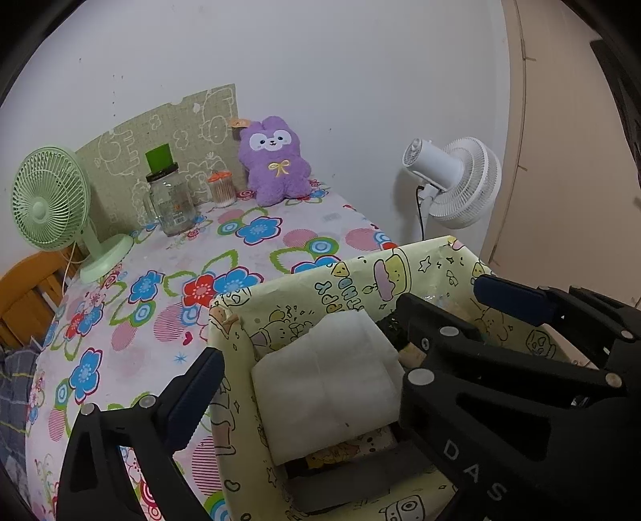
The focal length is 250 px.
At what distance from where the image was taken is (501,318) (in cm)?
13.9

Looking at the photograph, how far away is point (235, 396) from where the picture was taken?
11.6 centimetres

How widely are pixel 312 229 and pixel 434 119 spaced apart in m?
0.636

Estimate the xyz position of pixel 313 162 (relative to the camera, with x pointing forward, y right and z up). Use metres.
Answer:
(0.610, -0.025, 0.316)

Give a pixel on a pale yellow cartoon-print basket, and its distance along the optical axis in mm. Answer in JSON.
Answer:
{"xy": [341, 281], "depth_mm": 170}

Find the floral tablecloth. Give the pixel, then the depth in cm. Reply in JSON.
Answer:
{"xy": [248, 257], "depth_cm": 35.5}

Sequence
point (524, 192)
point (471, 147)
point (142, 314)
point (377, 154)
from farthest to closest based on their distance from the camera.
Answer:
point (524, 192), point (377, 154), point (471, 147), point (142, 314)

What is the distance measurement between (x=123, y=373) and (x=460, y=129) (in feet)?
3.615

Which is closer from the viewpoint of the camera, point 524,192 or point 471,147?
point 471,147

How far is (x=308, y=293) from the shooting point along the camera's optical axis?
16.7 cm

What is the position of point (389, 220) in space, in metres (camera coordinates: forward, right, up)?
(0.828, 0.231, 0.209)

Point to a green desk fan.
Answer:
(52, 196)

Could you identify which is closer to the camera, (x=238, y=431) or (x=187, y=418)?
(x=187, y=418)

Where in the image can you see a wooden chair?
[28,289]

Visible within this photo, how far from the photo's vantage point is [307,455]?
0.398 feet

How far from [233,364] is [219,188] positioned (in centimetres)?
46.4

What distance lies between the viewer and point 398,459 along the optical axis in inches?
5.57

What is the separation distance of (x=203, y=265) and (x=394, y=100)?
66.5cm

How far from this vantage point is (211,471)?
143 mm

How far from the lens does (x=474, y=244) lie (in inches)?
43.17

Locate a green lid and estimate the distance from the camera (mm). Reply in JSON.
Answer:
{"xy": [160, 159], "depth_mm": 352}

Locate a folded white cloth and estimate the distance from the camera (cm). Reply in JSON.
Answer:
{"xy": [329, 385], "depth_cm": 12.2}

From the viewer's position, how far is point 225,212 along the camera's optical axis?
489 mm
